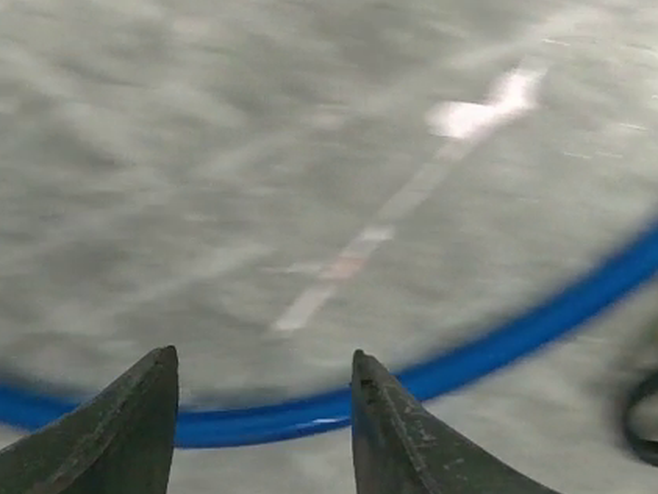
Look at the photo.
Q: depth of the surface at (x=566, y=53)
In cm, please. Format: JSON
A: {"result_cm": 20.1}
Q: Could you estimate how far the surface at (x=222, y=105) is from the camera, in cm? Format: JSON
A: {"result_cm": 20.6}
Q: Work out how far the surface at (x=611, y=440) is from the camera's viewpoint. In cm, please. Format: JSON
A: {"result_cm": 22.2}
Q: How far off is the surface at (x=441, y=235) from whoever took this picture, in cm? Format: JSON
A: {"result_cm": 21.2}
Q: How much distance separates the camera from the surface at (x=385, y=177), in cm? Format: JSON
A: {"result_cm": 20.9}
